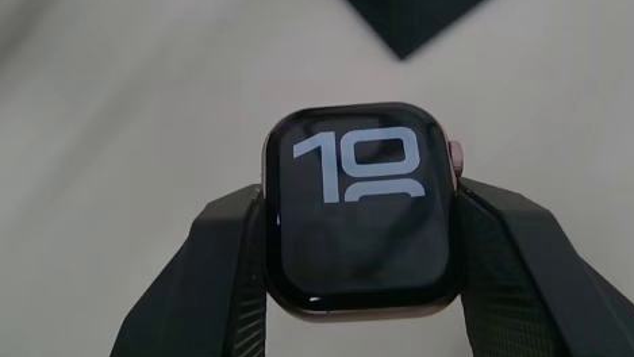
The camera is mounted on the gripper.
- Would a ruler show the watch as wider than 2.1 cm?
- Yes.
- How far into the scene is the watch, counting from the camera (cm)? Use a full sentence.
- In this image, the depth of the watch is roughly 9.1 cm.
